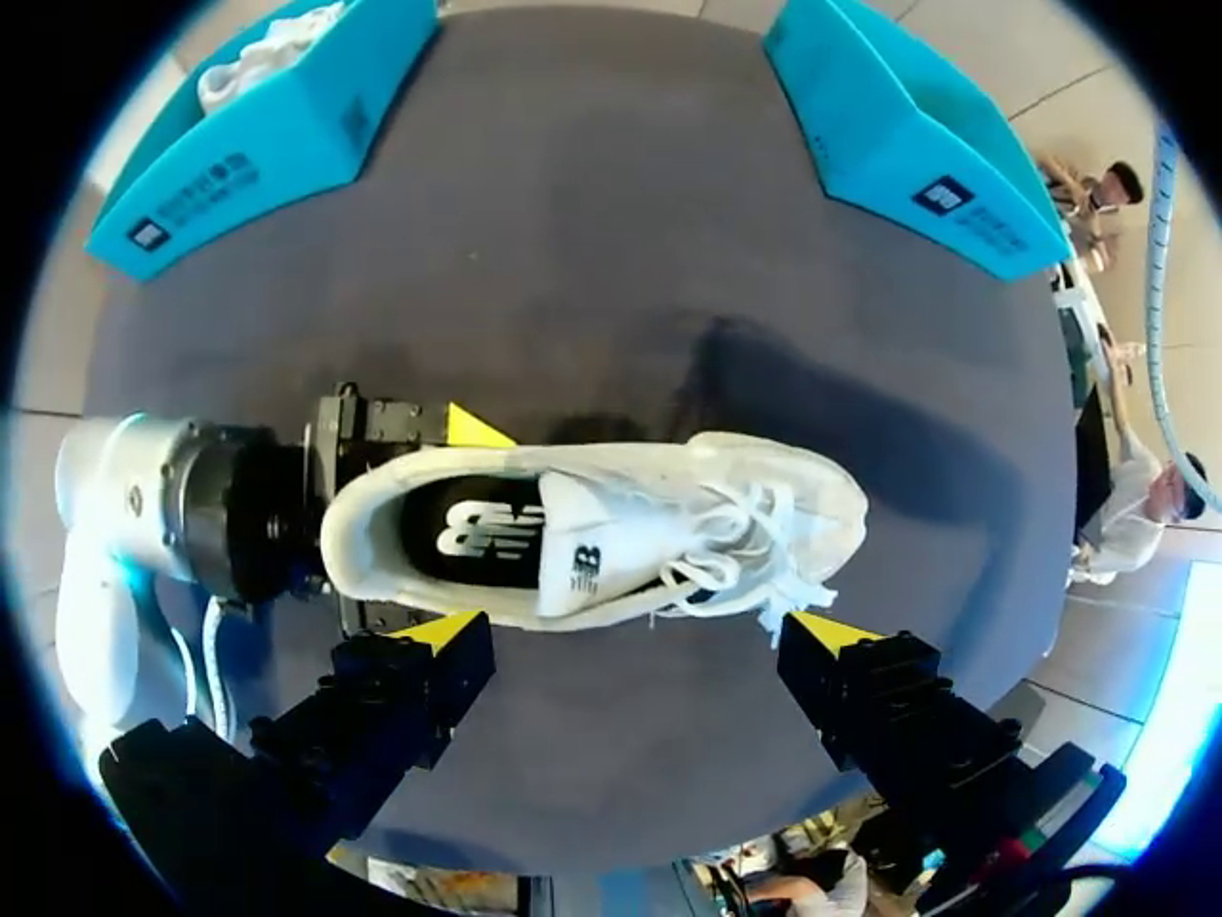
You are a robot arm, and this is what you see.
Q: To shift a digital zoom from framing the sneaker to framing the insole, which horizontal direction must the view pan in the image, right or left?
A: left
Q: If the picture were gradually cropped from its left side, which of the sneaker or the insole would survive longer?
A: the sneaker
